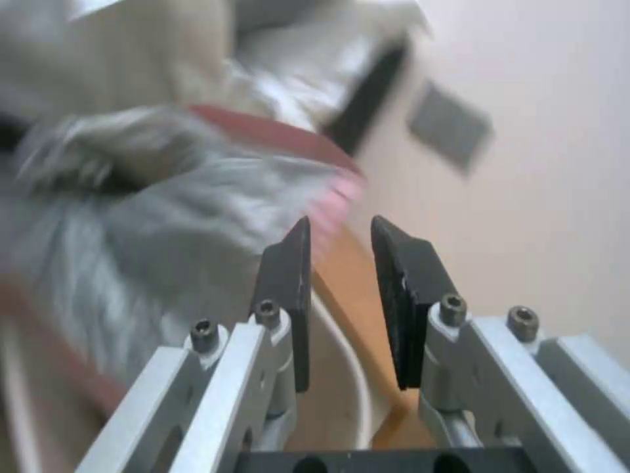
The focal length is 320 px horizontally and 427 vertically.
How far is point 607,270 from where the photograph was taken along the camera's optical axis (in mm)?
512

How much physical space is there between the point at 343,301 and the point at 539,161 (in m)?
0.449

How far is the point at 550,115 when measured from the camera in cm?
59.6

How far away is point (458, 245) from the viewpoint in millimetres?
657

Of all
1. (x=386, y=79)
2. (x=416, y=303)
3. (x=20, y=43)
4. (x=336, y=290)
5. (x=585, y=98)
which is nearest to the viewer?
(x=416, y=303)

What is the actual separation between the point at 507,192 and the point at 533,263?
113 mm

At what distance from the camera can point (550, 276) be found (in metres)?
0.555

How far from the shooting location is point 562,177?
57.0 cm

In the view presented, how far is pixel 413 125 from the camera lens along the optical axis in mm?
759

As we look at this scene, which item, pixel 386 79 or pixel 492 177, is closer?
pixel 492 177

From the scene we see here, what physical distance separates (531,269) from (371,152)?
40.8 cm

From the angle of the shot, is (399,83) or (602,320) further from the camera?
(399,83)

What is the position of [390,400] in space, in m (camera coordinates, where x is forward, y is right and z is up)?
(0.351, 0.082, -0.137)

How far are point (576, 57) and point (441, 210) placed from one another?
0.314 m

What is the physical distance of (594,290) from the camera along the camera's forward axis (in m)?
0.518

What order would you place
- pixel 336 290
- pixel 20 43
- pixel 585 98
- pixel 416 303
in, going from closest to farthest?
1. pixel 416 303
2. pixel 20 43
3. pixel 336 290
4. pixel 585 98

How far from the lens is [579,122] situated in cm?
56.8

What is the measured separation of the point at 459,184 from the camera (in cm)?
67.6

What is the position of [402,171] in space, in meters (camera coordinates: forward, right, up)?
(0.759, 0.207, 0.115)

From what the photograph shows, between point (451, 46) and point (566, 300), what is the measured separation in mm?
473

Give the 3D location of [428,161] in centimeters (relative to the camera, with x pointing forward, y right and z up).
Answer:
(72.6, 25.6, 12.6)

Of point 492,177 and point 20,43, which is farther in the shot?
point 492,177

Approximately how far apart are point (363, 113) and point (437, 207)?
0.261 meters
